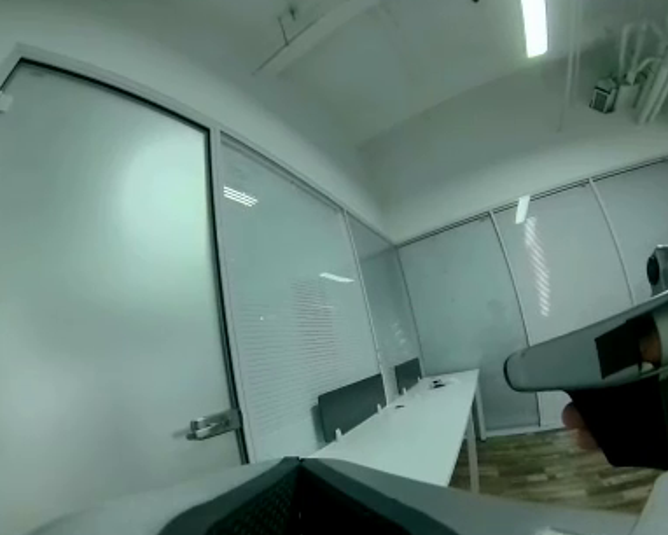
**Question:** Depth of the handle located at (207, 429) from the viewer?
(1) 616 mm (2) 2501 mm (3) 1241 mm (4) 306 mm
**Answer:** (1) 616 mm

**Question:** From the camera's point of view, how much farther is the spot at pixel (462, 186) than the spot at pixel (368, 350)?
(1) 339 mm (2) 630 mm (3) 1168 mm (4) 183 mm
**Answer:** (3) 1168 mm

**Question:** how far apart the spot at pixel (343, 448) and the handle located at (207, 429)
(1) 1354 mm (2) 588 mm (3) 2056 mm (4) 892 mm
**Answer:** (2) 588 mm

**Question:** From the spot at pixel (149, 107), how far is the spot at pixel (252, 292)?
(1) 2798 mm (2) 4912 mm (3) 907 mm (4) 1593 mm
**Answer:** (3) 907 mm

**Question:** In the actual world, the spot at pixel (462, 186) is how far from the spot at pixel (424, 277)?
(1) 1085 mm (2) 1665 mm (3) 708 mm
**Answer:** (1) 1085 mm

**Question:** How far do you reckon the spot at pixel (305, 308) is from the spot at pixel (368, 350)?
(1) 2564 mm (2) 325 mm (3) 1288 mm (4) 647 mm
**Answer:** (4) 647 mm

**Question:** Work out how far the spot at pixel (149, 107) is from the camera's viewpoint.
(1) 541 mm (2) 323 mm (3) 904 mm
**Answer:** (3) 904 mm

